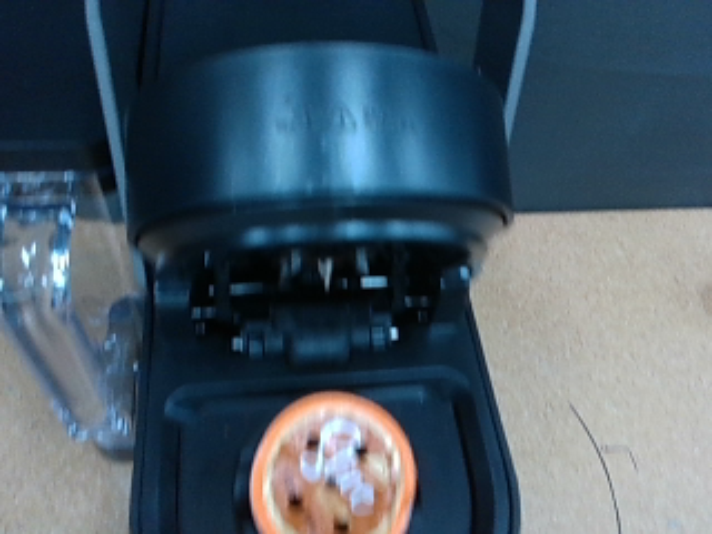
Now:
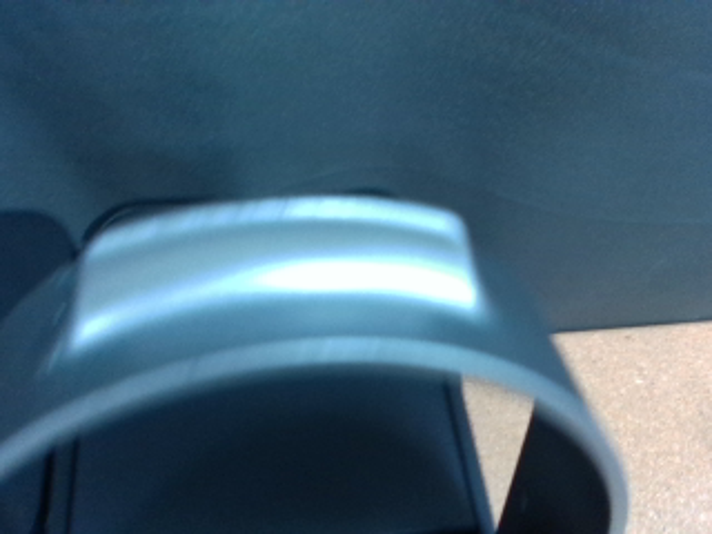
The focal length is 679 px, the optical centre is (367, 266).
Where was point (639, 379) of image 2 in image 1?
[620, 251]
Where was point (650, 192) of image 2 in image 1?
[623, 36]
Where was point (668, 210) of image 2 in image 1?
[639, 58]
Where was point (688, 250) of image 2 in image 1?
[660, 109]
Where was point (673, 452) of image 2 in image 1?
[649, 310]
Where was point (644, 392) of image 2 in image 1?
[624, 261]
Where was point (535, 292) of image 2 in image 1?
[525, 159]
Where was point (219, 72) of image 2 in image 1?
out of view
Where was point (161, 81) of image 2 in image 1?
out of view
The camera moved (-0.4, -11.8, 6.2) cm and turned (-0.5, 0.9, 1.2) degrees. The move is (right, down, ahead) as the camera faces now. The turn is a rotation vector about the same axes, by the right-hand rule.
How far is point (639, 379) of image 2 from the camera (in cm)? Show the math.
In image 1: (620, 251)
Lens distortion: small
Corrected for the turn = (620, 251) rotated by (0.5, -0.9, -1.2) degrees = (608, 240)
Shift in y = 240 - 379 = -139 px
Pixels from centre = 240 - 266 = -26 px
Depth = (focal length · move down - pixels from centre · move ahead) / shift = (679 · (-11.8) - (-26) · 6.2) / (-139) = (-8012.2 - (-161.2)) / (-139) = -7851 / (-139) = 56.5 cm
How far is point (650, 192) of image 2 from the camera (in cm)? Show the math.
In image 1: (623, 36)
Lens distortion: small
Corrected for the turn = (623, 36) rotated by (0.5, -0.9, -1.2) degrees = (607, 26)
Shift in y = 26 - 192 = -166 px
Pixels from centre = 26 - 266 = -240 px
Depth = (focal length · move down - pixels from centre · move ahead) / shift = (679 · (-11.8) - (-240) · 6.2) / (-166) = (-8012.2 - (-1488)) / (-166) = -6524.2 / (-166) = 39.3 cm
